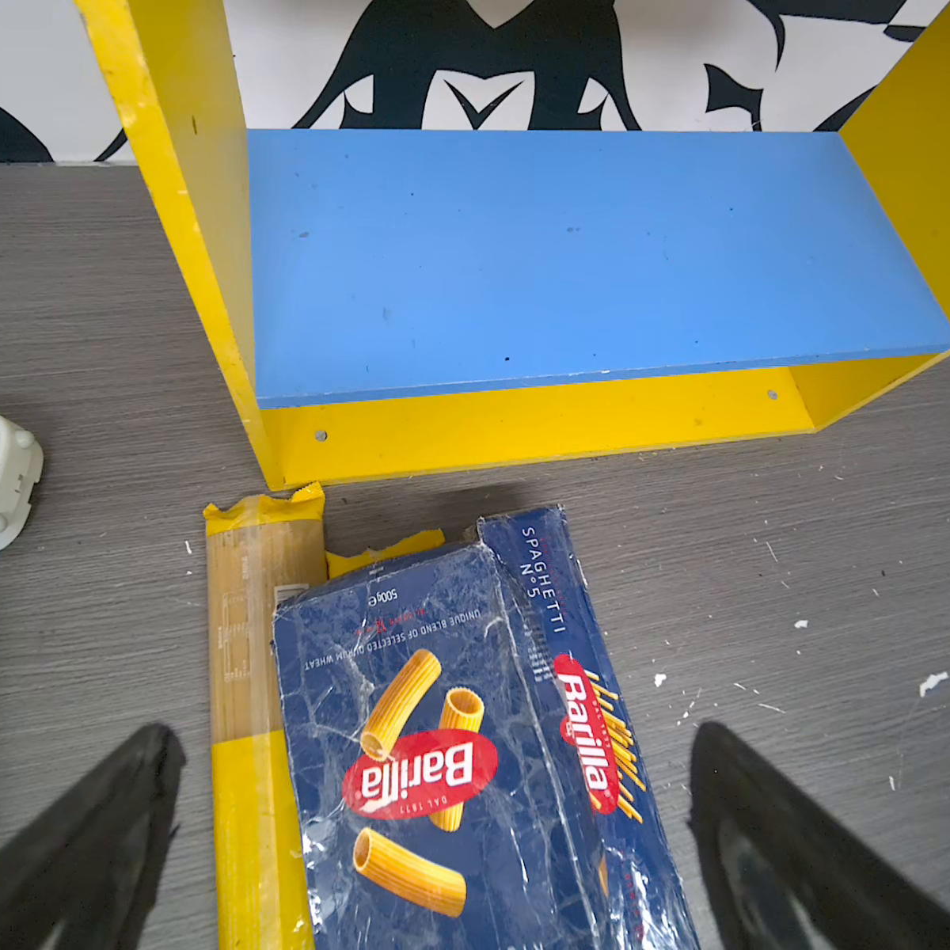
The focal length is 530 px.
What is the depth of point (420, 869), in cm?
26.7
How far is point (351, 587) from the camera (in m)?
0.32
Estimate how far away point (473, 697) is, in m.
0.28
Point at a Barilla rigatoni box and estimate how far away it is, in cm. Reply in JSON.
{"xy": [468, 773], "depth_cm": 27.1}
